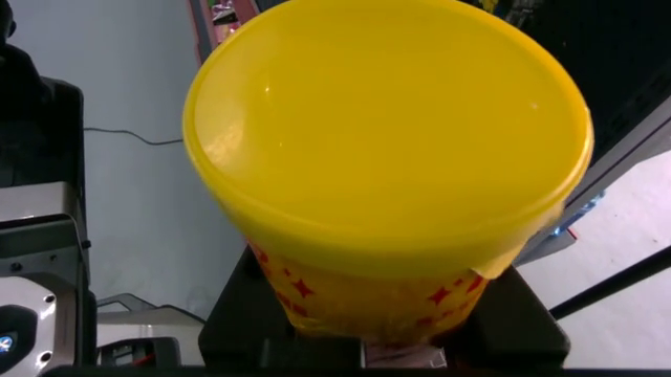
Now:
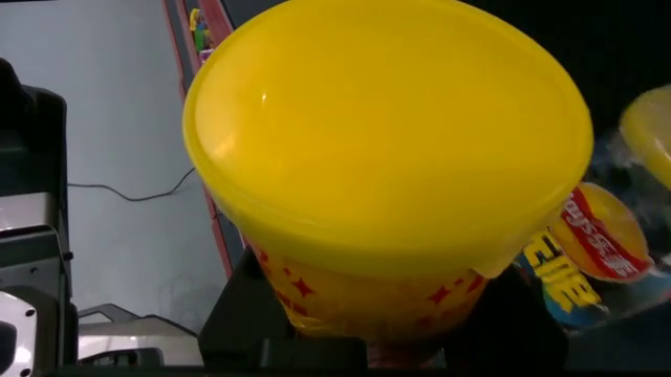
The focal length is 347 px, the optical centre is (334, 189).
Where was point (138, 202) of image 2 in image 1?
[160, 147]
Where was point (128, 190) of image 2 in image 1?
[149, 133]
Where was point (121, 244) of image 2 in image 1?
[141, 179]
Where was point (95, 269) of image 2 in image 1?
[119, 198]
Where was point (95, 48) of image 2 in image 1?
[124, 19]
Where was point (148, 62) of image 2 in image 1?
[170, 32]
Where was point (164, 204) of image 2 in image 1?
[179, 149]
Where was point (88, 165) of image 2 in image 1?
[115, 115]
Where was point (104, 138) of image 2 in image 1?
[129, 94]
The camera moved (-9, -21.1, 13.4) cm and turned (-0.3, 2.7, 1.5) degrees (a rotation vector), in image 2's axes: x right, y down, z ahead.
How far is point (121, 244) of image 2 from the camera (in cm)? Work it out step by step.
Match in image 1: (141, 179)
Lens distortion: small
Corrected for the turn = (141, 179) rotated by (0.3, -2.7, -1.5) degrees = (119, 182)
Disparity in y = 182 - 244 = -62 px
Pixels from centre = 182 - 189 = -7 px
Depth = (focal length * move down - pixels from centre * move ahead) / disparity = (347 * (-21.1) - (-7) * 13.4) / (-62) = (-7321.7 - (-93.8)) / (-62) = -7227.9 / (-62) = 116.6 cm
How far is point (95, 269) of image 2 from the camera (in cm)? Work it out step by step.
Match in image 1: (119, 198)
Lens distortion: small
Corrected for the turn = (119, 198) rotated by (0.3, -2.7, -1.5) degrees = (96, 202)
Disparity in y = 202 - 269 = -67 px
Pixels from centre = 202 - 189 = 13 px
Depth = (focal length * move down - pixels from centre * move ahead) / disparity = (347 * (-21.1) - 13 * 13.4) / (-67) = (-7321.7 - 174.2) / (-67) = -7495.9 / (-67) = 111.9 cm
